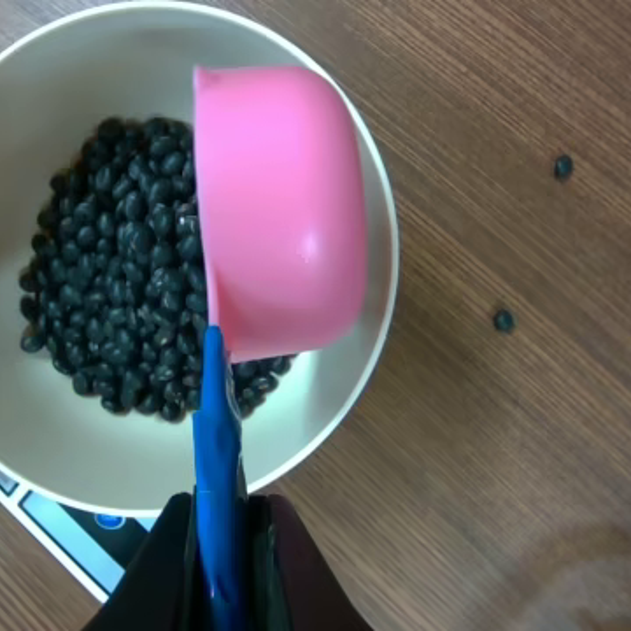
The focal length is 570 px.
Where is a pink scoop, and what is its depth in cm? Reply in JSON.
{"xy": [279, 172], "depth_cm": 12.7}
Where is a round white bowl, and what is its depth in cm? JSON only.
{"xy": [100, 67], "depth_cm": 21.1}
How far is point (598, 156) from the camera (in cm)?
25.8
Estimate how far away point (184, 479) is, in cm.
19.8
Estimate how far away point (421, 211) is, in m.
0.269
